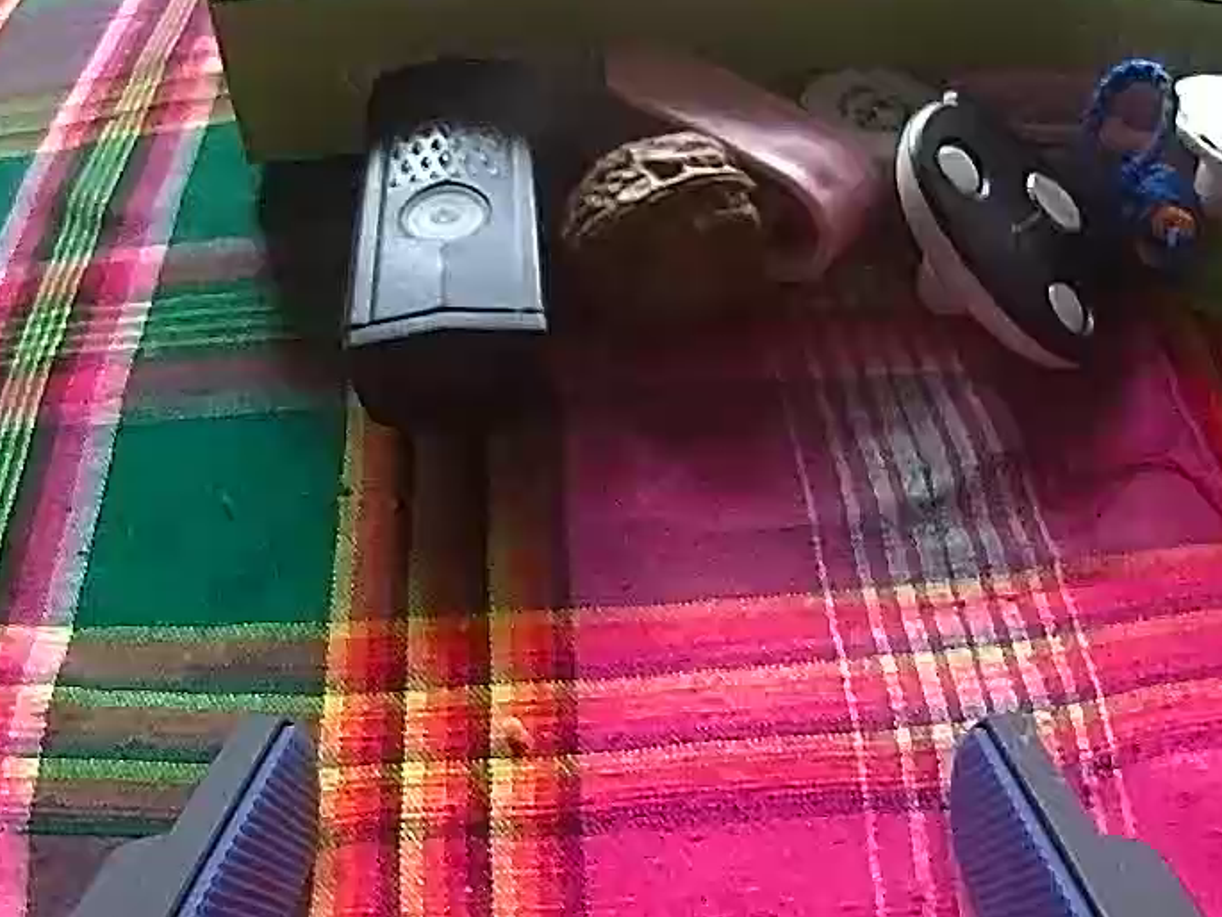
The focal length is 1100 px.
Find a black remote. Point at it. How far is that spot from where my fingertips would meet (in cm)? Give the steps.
Where the fingertips would meet: pixel (634, 735), depth ≈ 13.1 cm
Black remote: pixel (443, 327), depth ≈ 13.6 cm
Ahead = object depth - fingertip depth = 13.6 - 13.1 = 0.5 cm
Right of the fingertips ≈ -2.4 cm
Down from the fingertips ≈ -5.0 cm
Distance = √(ahead² + right² + down²) = √(0.5² + (-2.4)² + (-5.0)²) = 5.6 cm
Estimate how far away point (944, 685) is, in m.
0.129
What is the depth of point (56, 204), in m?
0.189
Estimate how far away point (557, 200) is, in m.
0.177
